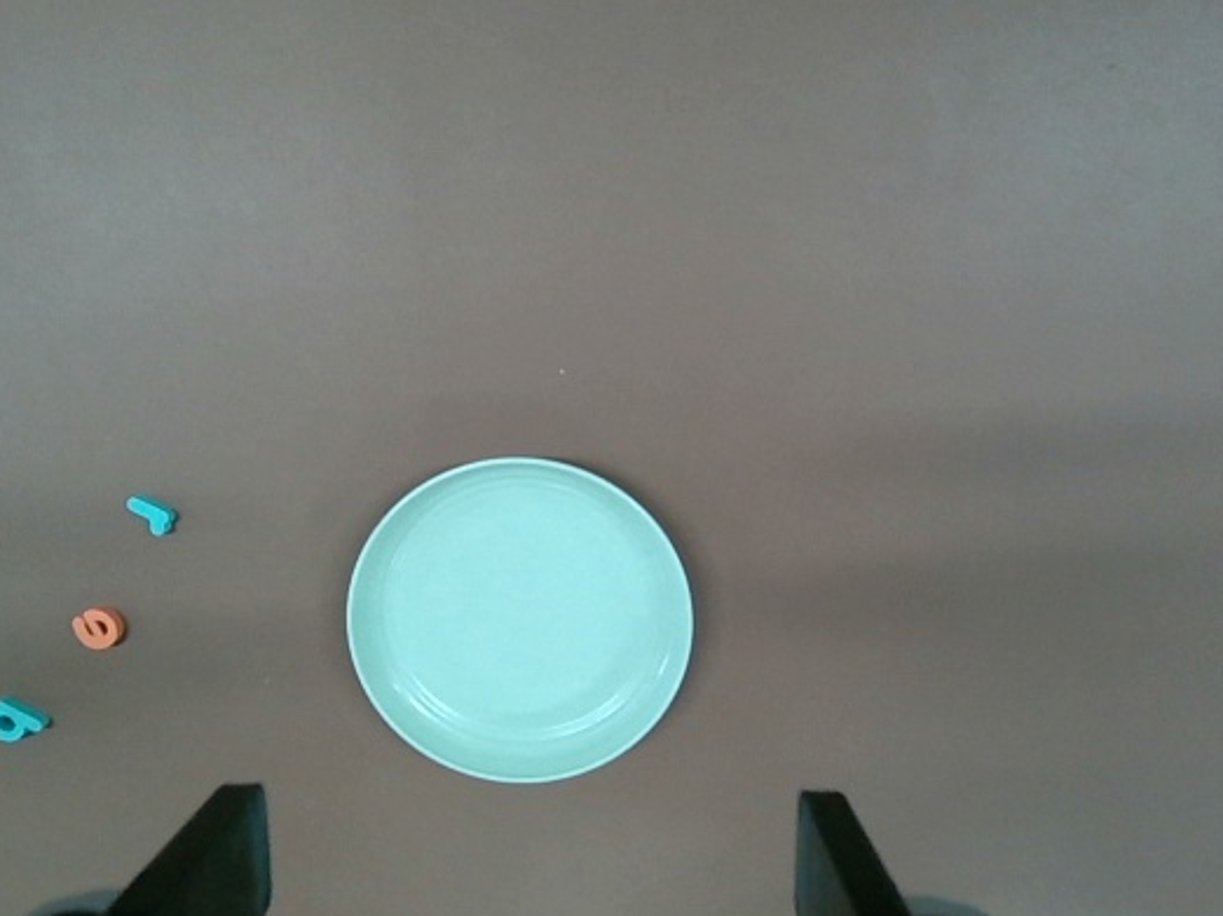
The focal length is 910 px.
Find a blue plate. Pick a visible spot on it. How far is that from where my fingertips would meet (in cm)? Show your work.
Where the fingertips would meet: pixel (541, 811), depth ≈ 16.4 cm
Blue plate: pixel (518, 607), depth ≈ 53.9 cm
Ahead = object depth - fingertip depth = 53.9 - 16.4 = 37.5 cm
Right of the fingertips ≈ -3.8 cm
Down from the fingertips ≈ 1.5 cm
Total distance = sqrt(ahead^2 + right^2 + down^2) = sqrt(37.5^2 + (-3.8)^2 + 1.5^2) = 37.7 cm
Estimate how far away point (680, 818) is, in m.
0.573
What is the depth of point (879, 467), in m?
0.520
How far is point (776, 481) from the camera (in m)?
0.523
